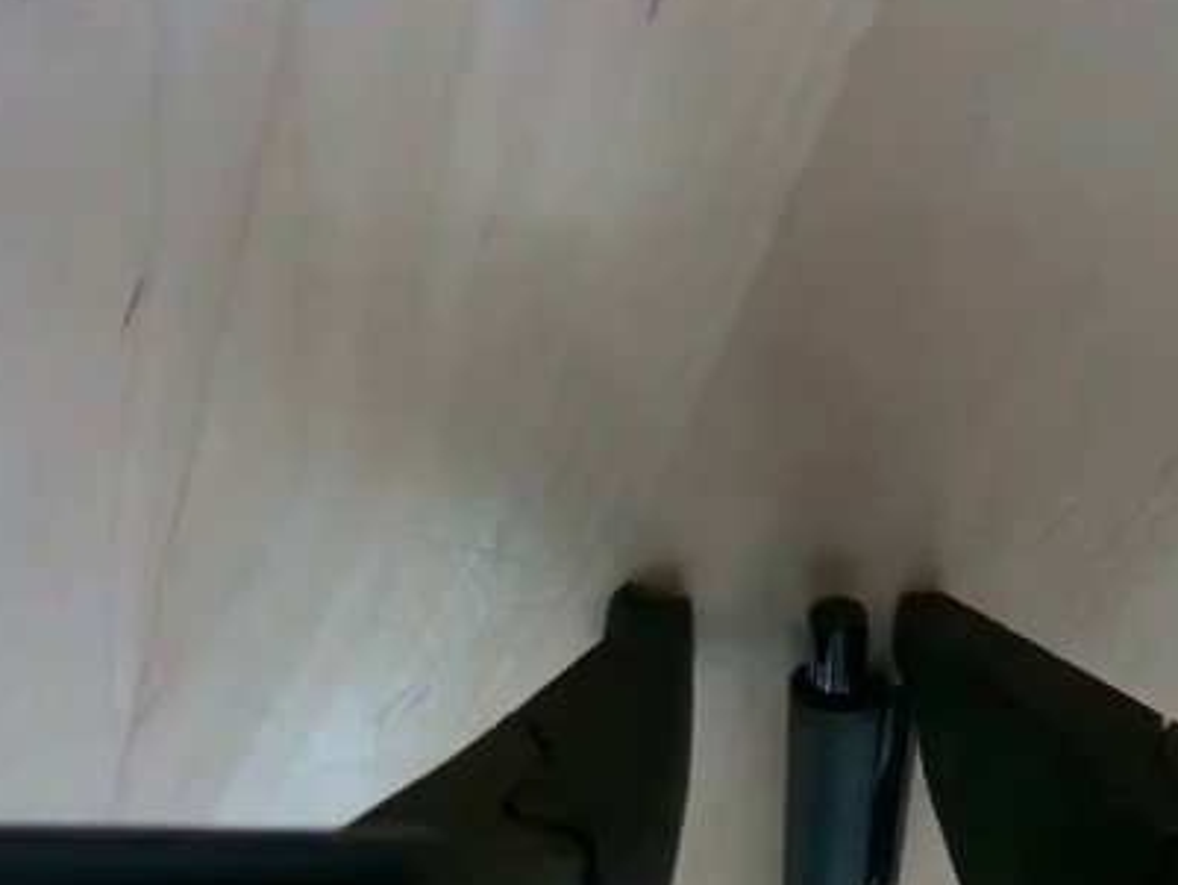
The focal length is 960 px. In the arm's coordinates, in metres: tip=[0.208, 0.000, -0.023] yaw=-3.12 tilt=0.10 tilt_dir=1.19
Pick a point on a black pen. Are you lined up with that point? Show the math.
Black pen: at (832, 812)
Going straight down, the gripper lands at: (780, 638)
Gap right in the image: about 0.005 m
Gap up in the image: about -0.011 m
Image right, in the arm's axes = (cos(yaw), sin(yaw)) = (cos(-3.12), sin(-3.12)) = (-1.000, -0.022)
Image up, in the arm's axes = (-sin(yaw), cos(yaw)) = (0.022, -1.000)
Move = gap right * image right + gap up * image up = 0.005 * (-1.000, -0.022) + (-0.011) * (0.022, -1.000) = (-0.005, 0.011) m
Target = tip + move = (0.208, 0.000) + (-0.005, 0.011) = (0.203, 0.011) m
Length of the move = sqrt((-0.005)^2 + 0.011^2) = 0.012 m
Lined up (within 0.02 m)? 0.012 < 0.02, so yes
